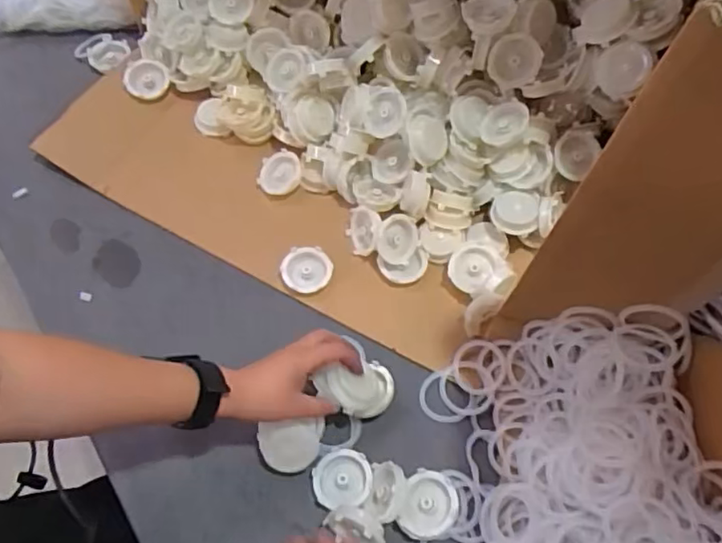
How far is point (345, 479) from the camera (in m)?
0.572
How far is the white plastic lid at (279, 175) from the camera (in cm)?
73.3
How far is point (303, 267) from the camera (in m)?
0.680
